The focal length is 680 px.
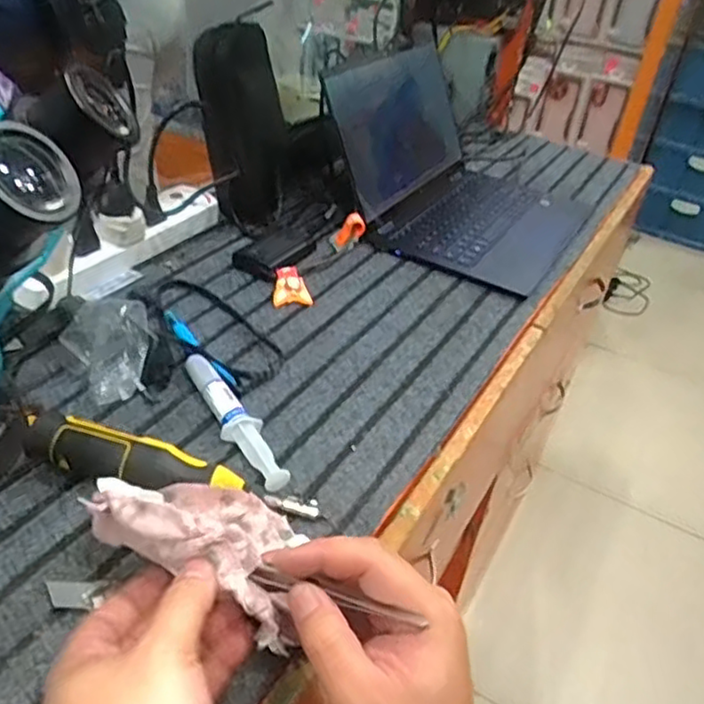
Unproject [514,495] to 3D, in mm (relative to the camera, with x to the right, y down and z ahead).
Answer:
(302, 267, 1265)

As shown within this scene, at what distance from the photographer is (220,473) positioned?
48.0 cm

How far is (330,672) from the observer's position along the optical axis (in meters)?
0.315

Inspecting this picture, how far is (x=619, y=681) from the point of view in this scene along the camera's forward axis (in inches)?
49.02

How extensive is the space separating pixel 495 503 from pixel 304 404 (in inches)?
29.93

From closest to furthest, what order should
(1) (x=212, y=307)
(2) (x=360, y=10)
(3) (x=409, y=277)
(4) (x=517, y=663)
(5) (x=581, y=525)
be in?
(1) (x=212, y=307), (3) (x=409, y=277), (4) (x=517, y=663), (5) (x=581, y=525), (2) (x=360, y=10)

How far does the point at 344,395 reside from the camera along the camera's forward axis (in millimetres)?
595

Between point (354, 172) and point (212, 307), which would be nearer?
point (212, 307)

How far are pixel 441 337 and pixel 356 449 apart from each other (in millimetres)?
189

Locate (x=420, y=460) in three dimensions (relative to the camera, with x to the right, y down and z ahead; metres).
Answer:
(0.054, 0.087, 0.541)

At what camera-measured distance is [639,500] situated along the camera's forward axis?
5.373ft

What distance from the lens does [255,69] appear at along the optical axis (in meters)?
0.777

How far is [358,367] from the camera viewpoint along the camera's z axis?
63.1 cm

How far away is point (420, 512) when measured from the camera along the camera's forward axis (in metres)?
0.500

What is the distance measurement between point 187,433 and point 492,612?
89.8 cm

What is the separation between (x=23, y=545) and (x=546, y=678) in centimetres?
103.7

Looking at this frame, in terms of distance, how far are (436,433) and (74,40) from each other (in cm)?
109.0

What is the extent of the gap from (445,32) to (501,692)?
1.110 meters

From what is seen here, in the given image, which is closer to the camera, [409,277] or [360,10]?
[409,277]

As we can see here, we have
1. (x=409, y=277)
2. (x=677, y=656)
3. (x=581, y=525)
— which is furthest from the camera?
(x=581, y=525)

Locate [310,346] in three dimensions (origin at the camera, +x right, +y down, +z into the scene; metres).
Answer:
(-0.039, -0.005, 0.646)

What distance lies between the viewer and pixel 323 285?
0.741 meters
